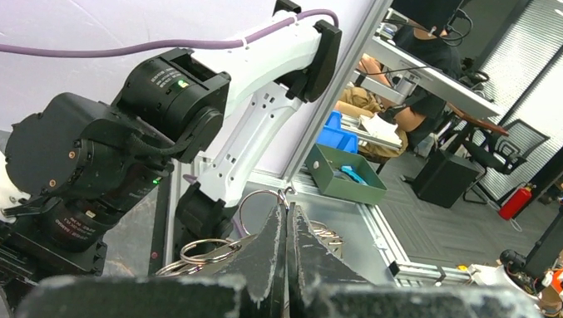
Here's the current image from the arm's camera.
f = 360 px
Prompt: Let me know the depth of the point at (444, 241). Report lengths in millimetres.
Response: 2749

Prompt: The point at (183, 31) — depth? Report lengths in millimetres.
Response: 707

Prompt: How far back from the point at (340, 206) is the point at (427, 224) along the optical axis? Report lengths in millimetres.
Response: 1887

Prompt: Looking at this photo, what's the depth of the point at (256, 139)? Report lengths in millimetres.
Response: 530

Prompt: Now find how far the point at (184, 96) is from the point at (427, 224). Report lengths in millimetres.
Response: 2910

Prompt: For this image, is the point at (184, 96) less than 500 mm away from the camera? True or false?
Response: True.

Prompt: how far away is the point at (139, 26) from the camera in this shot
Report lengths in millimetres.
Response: 685

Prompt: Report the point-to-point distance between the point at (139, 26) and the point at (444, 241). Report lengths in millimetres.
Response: 2726

